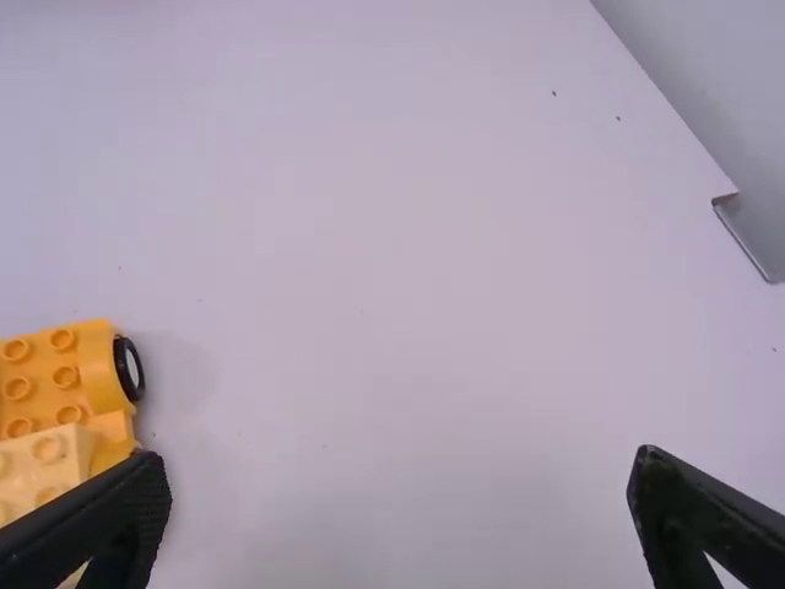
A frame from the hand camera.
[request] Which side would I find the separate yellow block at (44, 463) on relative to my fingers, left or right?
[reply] Left.
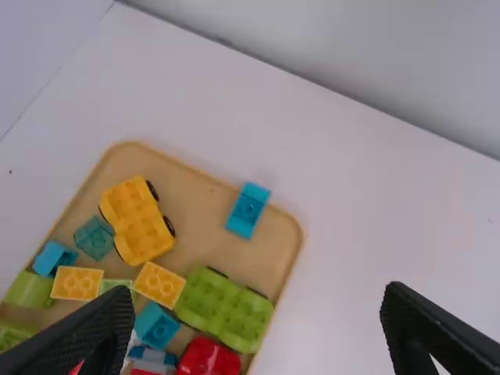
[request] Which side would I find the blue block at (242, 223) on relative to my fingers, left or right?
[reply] Left.
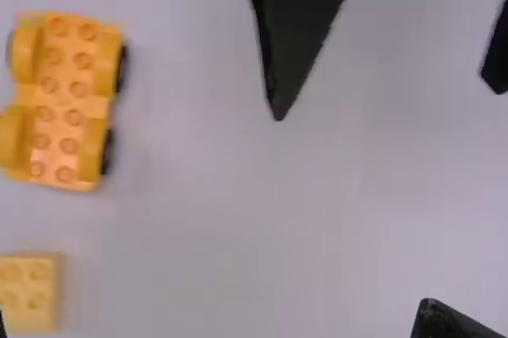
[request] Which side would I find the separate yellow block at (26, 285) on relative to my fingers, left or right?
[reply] Left.
